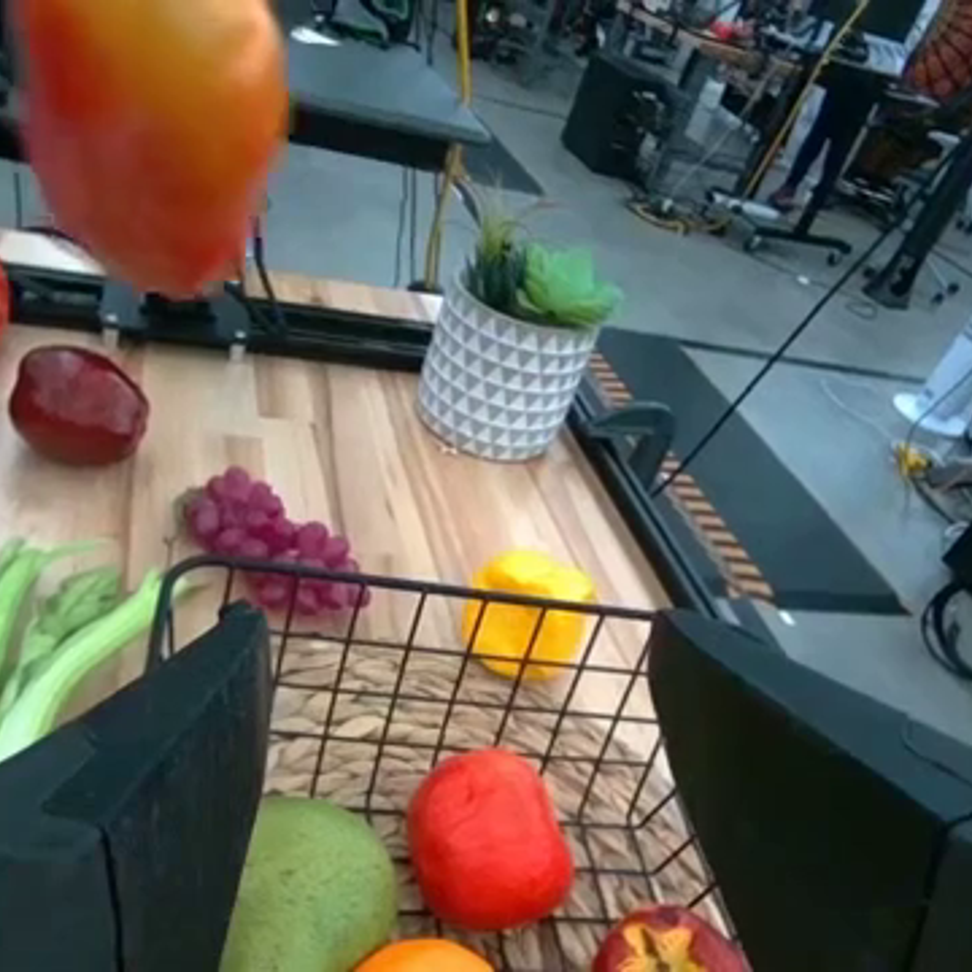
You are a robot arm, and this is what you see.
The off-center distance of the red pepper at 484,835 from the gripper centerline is 2.9 centimetres right.
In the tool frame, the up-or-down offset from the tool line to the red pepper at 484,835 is 20.7 centimetres down.
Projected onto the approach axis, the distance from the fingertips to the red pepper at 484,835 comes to 19.5 centimetres.
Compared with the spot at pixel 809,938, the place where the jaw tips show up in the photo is higher.
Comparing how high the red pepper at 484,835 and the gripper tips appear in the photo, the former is lower.
